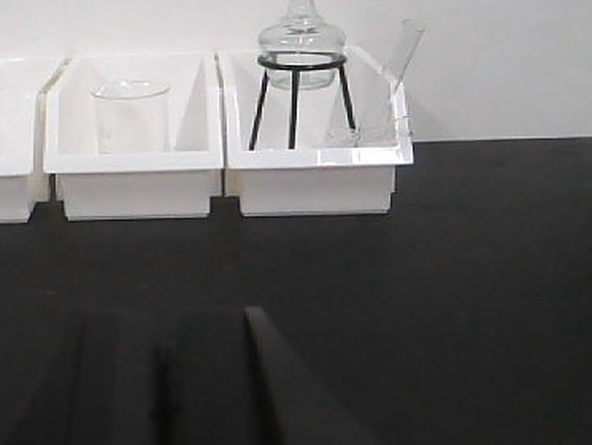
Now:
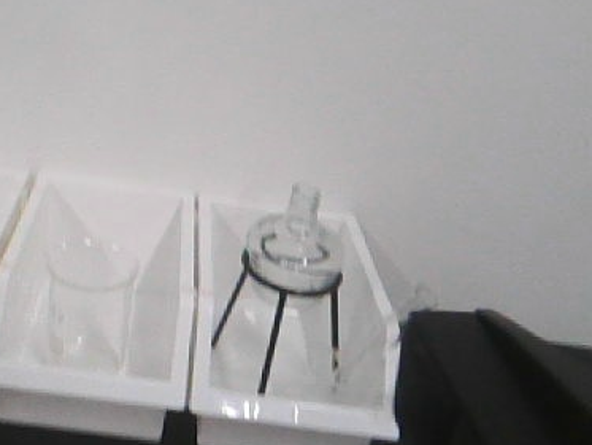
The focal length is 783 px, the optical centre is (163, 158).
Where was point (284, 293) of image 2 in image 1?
[297, 70]
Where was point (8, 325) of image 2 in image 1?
[64, 129]
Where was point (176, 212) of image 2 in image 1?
[199, 64]
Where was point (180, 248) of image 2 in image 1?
[203, 70]
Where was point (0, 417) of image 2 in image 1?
[69, 215]
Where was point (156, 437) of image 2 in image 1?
[205, 212]
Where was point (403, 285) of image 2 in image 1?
[414, 106]
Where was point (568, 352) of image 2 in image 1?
[578, 142]
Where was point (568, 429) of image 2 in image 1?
on the gripper
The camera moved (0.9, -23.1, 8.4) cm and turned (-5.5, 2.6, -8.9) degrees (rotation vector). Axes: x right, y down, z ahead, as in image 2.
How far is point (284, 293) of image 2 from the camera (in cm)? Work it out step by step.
In image 1: (297, 70)
Lens distortion: small
Without the rotation = (297, 70) rotated by (5.5, -2.6, 8.9) degrees = (280, 13)
Disparity in y = 13 - 293 = -280 px
Pixels from centre = 13 - 158 = -145 px
Depth = (focal length × move down - pixels from centre × move ahead) / disparity = (783 × (-23.1) - (-145) × 8.4) / (-280) = (-18087.3 - (-1218)) / (-280) = -16869.3 / (-280) = 60.2 cm
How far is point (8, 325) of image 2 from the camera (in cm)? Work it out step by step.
In image 1: (64, 129)
Lens distortion: small
Without the rotation = (64, 129) rotated by (5.5, -2.6, 8.9) degrees = (38, 35)
Disparity in y = 35 - 325 = -290 px
Pixels from centre = 35 - 158 = -123 px
Depth = (focal length × move down - pixels from centre × move ahead) / disparity = (783 × (-23.1) - (-123) × 8.4) / (-290) = (-18087.3 - (-1033.2)) / (-290) = -17054.1 / (-290) = 58.8 cm
